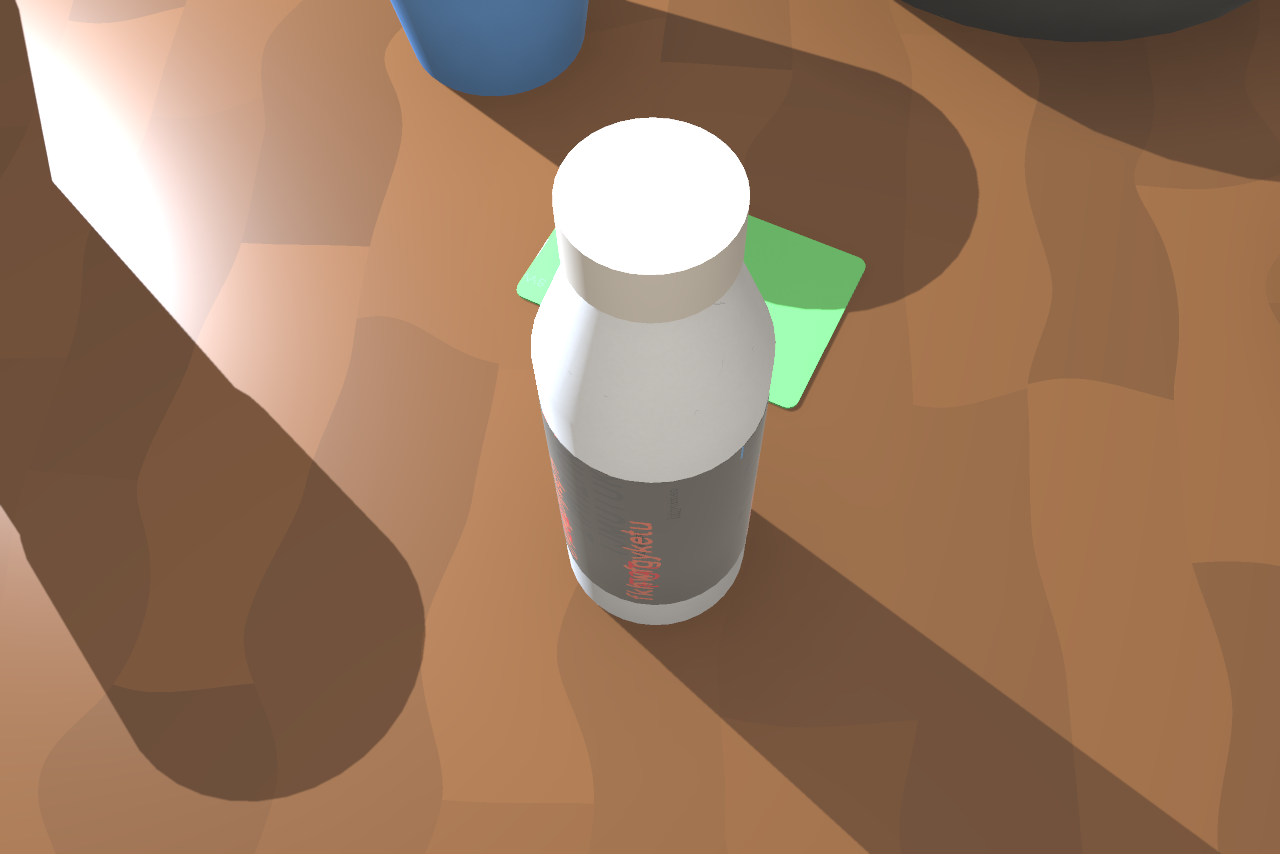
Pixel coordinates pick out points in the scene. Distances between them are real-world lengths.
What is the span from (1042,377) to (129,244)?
0.858ft

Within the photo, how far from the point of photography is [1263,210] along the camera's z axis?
1.143 ft

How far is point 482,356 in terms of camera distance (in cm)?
33.0

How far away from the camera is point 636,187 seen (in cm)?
18.2

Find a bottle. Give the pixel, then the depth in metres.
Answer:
(653,367), 0.196 metres

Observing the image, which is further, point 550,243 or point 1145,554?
point 550,243

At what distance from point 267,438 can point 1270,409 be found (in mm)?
266

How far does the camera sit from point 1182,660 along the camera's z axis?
28.7 cm

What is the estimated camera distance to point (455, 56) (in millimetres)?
357

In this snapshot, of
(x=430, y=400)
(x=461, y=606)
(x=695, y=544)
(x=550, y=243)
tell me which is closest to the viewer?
(x=695, y=544)

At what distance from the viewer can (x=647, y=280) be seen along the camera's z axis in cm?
17.6

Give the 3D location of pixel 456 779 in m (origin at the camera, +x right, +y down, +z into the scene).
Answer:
(-0.042, 0.081, 0.277)

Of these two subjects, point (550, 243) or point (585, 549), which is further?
point (550, 243)

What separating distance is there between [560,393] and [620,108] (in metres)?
0.186

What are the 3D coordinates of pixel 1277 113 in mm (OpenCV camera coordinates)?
(194, -95, 365)

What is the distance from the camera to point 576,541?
26.8cm

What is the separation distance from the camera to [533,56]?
36.0 centimetres

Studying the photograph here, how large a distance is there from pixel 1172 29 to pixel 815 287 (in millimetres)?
151
